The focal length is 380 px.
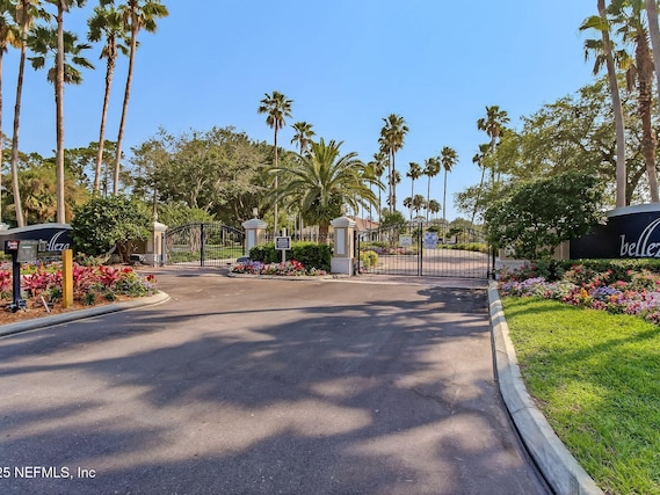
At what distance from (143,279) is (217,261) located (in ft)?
42.8

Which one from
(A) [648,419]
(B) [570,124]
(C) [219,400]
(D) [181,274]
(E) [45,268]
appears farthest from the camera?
(B) [570,124]

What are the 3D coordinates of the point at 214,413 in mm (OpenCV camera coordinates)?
(-1115, 1599, 3641)

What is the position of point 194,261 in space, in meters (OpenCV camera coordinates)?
(-8.13, 0.84, 22.73)

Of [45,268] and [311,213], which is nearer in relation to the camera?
[45,268]

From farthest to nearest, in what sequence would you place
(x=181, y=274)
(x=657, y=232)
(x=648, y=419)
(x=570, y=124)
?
(x=570, y=124) > (x=181, y=274) > (x=657, y=232) > (x=648, y=419)

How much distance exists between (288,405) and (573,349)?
12.5 feet

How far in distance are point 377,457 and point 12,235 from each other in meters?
23.7

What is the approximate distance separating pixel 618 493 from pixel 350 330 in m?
4.68

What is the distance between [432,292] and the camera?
11.5 metres

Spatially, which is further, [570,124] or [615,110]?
[570,124]

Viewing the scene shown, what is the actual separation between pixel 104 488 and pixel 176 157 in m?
39.0

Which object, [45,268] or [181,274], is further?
[181,274]

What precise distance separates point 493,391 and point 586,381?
0.93 m

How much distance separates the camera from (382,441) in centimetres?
316

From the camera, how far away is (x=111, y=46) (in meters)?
22.1

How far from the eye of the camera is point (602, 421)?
10.2 feet

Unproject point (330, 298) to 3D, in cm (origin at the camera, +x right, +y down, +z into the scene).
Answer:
(1, 139, 1021)

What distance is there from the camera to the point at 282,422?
3458mm

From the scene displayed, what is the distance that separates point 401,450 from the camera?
9.90 ft

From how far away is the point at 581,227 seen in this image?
35.6ft

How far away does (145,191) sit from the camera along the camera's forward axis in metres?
39.4

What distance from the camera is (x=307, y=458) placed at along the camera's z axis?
9.54 feet
